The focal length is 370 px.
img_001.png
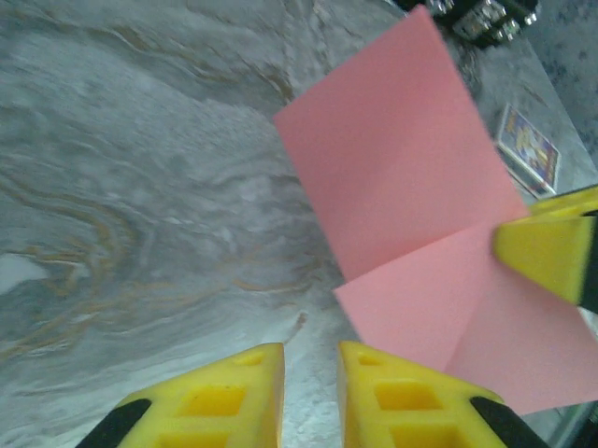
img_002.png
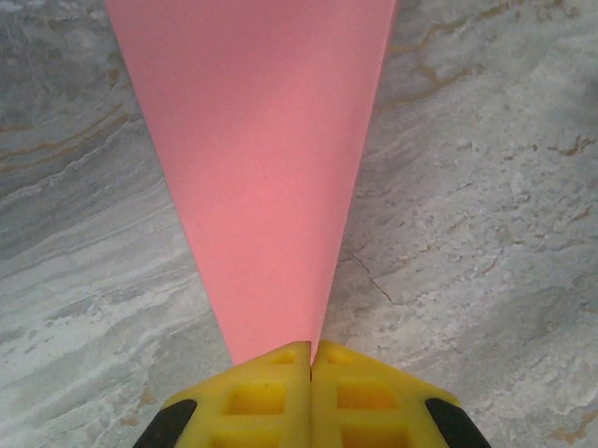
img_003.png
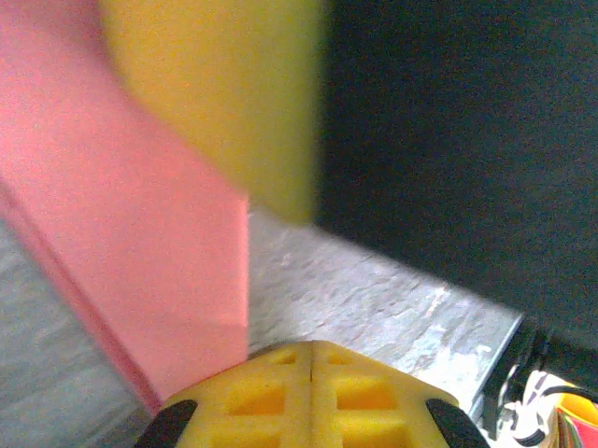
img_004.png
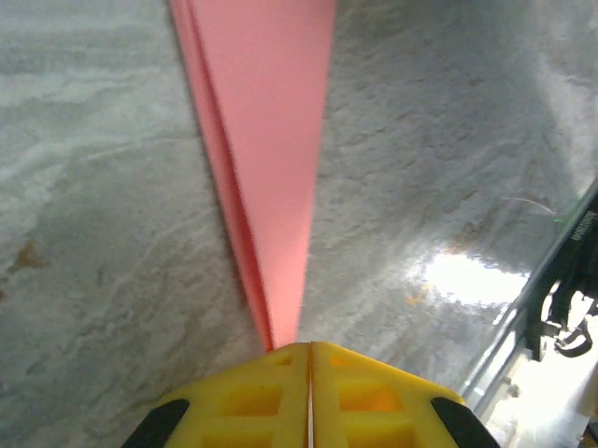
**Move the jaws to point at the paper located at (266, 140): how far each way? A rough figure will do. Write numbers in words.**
ten millimetres to the left, fifty-three millimetres up

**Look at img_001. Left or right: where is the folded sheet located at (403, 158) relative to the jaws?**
right

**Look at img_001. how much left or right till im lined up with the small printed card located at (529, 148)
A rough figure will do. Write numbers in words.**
two hundred twenty-three millimetres to the right

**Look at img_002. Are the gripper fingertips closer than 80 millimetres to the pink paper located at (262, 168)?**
yep

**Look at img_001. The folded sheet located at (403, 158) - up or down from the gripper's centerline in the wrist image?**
up

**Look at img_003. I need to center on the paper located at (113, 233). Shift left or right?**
left

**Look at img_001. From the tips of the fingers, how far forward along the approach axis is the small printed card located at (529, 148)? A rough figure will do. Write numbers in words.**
two hundred ninety-eight millimetres

